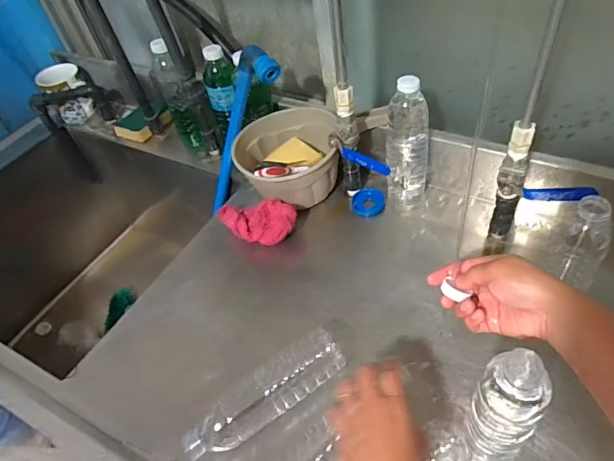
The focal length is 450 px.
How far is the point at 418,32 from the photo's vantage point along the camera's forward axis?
707mm

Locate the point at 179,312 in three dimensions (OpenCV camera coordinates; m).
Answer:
(-0.186, 0.121, 0.680)

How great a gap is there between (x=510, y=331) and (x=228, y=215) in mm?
480

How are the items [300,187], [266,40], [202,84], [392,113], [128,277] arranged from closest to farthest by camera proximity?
[392,113], [300,187], [202,84], [266,40], [128,277]

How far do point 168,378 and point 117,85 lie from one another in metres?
0.741

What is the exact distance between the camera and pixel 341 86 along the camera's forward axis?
633 mm

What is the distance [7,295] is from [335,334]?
0.827 metres

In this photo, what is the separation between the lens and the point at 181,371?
0.625m

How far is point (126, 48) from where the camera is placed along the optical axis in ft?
3.128

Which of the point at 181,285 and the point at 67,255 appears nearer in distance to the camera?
the point at 181,285

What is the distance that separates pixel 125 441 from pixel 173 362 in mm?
108

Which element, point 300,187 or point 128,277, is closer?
point 300,187

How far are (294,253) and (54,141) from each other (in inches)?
27.12

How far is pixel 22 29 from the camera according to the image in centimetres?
122.6

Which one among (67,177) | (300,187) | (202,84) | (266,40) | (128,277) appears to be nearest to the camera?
(300,187)

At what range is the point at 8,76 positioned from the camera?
121.2 centimetres

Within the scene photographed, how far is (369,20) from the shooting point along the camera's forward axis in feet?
2.421

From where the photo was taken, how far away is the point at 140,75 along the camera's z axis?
971 mm

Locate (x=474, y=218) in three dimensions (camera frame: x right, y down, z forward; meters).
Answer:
(0.272, -0.019, 0.717)

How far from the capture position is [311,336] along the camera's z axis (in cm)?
58.2

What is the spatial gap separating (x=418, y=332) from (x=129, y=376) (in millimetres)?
392

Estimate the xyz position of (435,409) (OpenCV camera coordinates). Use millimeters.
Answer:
(153, 215, 528)

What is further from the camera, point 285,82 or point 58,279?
point 58,279
